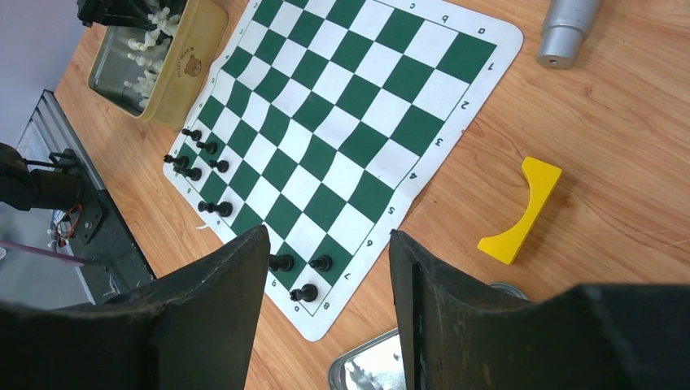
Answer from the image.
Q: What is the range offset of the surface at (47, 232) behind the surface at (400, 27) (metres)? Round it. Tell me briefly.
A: The surface at (47, 232) sits 0.30 m further back.
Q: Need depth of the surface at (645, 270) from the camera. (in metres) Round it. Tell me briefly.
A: About 0.23 m from the camera.
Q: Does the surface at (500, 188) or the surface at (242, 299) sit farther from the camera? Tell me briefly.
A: The surface at (500, 188).
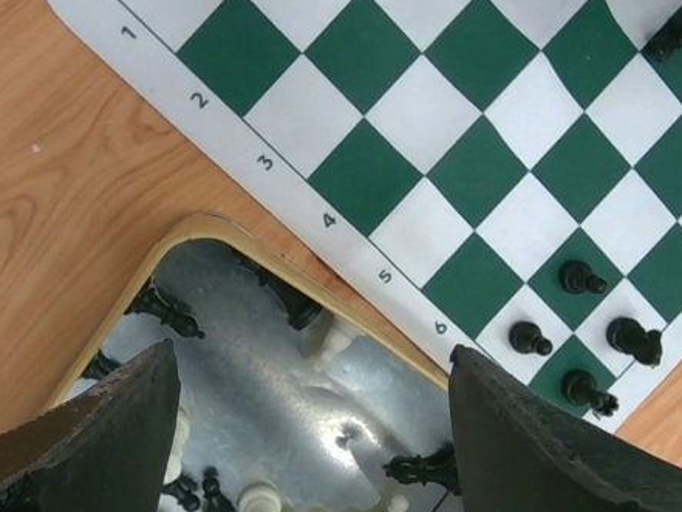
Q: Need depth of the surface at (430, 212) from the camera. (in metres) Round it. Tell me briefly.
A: About 0.30 m from the camera.
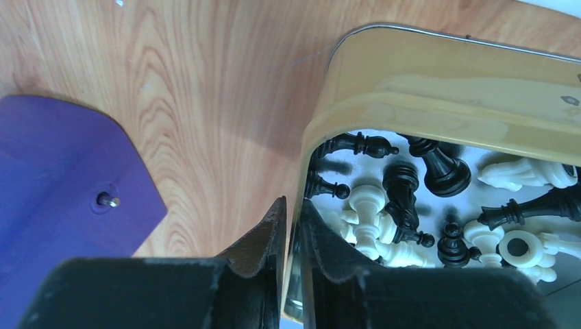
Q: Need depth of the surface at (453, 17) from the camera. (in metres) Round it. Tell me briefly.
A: About 0.10 m from the camera.
